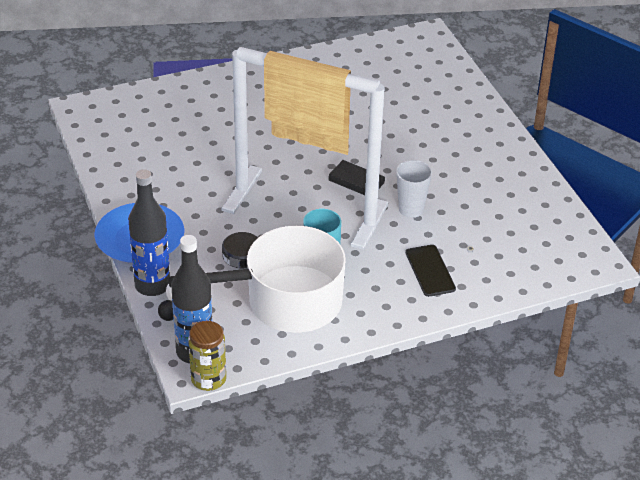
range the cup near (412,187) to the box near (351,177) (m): 0.19
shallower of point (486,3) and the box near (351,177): box near (351,177)
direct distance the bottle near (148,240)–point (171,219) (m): 0.26
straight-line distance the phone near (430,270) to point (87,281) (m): 1.55
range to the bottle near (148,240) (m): 2.91
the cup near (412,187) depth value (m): 3.14
